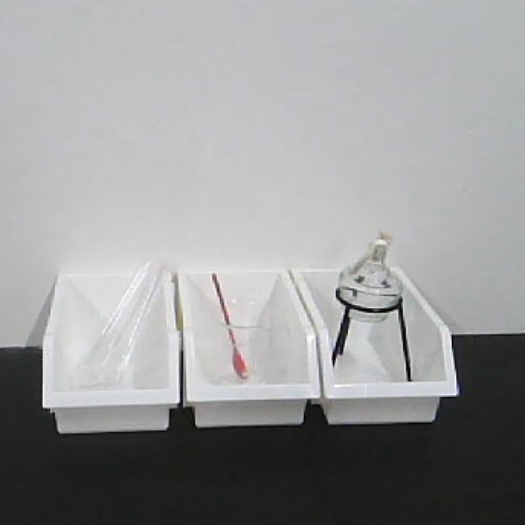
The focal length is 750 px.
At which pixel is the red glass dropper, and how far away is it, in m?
(238, 359), 0.985 m
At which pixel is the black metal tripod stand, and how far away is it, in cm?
(341, 339), 105.3 cm
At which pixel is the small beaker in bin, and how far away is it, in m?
(241, 344), 0.994 m
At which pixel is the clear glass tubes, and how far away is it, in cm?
(118, 319), 103.0 cm
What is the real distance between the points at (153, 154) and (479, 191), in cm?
44.7
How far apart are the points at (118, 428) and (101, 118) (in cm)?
38.5
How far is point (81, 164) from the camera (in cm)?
96.6
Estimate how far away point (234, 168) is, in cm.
98.2
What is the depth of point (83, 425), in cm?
87.3
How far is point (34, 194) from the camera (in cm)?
97.4
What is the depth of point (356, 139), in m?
0.97
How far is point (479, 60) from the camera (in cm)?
95.1
